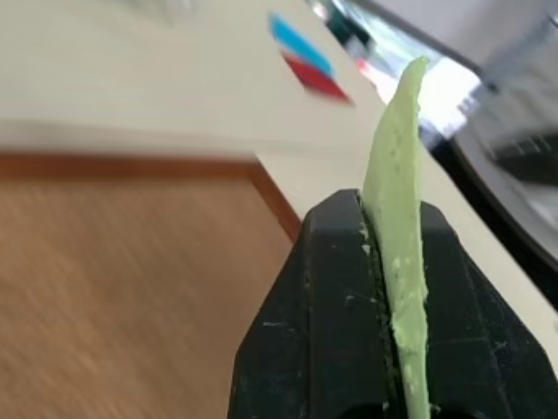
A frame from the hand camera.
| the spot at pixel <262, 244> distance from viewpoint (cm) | 33.5 |
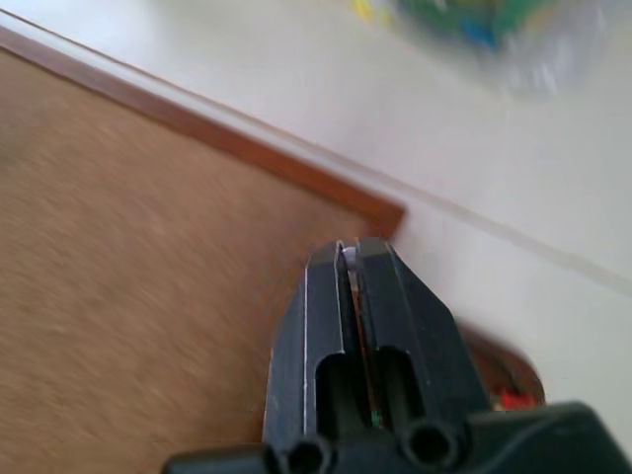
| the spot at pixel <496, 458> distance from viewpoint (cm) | 4.6 |
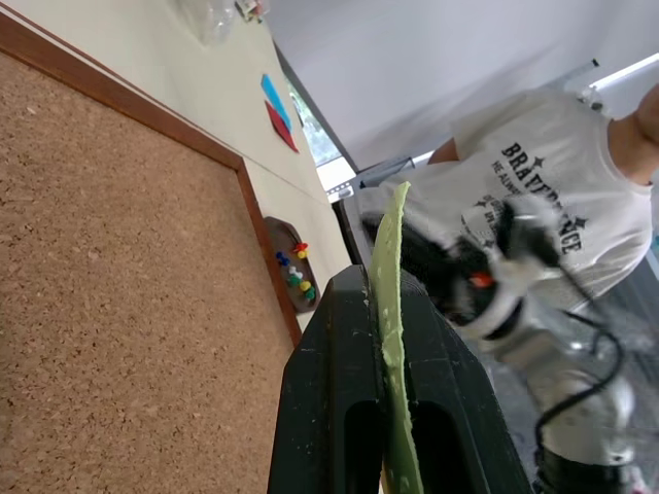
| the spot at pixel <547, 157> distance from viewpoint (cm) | 85.0 |
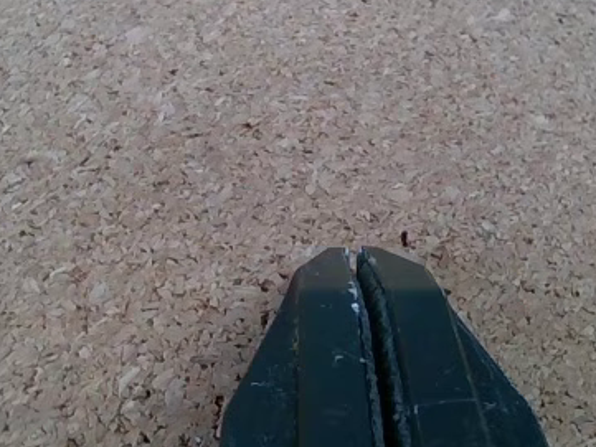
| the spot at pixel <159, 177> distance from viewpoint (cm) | 11.6 |
